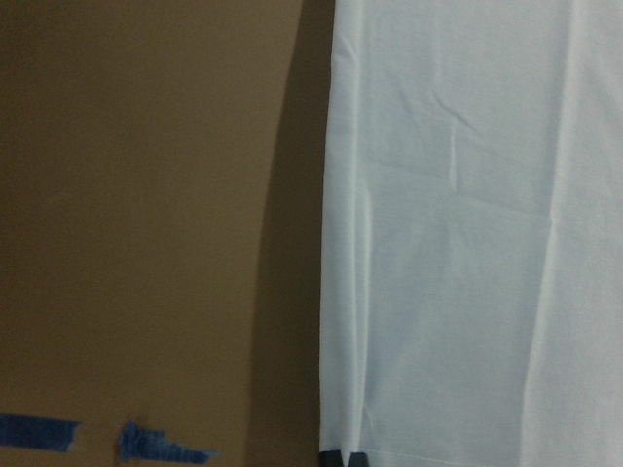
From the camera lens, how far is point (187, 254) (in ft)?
0.554

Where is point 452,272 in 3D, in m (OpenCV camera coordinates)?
(0.064, 0.017, 0.206)

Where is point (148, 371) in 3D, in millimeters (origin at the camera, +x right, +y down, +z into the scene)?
(-58, 48, 161)

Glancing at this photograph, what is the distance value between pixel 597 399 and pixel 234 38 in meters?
0.243

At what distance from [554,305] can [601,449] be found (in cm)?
7.8

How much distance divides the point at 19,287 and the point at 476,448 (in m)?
0.196

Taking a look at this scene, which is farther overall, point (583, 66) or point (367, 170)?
point (583, 66)

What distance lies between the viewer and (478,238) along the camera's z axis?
0.212 metres

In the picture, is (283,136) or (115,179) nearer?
(115,179)

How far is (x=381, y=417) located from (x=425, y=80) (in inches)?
5.97

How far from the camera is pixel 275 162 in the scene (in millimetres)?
183

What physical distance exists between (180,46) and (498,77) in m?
0.151

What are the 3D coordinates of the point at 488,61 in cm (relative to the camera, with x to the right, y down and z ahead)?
(8.6, -8.5, 22.1)

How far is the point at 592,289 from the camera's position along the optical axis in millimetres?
232

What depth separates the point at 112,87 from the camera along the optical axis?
16.5 cm

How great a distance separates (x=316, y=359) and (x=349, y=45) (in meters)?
0.135

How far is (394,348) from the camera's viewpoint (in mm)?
194

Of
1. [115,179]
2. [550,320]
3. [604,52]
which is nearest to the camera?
[115,179]

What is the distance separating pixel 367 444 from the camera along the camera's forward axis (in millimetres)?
188

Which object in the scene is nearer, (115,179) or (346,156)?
(115,179)

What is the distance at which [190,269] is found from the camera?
16.9 centimetres

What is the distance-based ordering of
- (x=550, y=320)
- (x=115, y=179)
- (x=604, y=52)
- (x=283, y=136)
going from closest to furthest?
(x=115, y=179)
(x=283, y=136)
(x=550, y=320)
(x=604, y=52)

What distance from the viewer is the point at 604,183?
9.39 inches
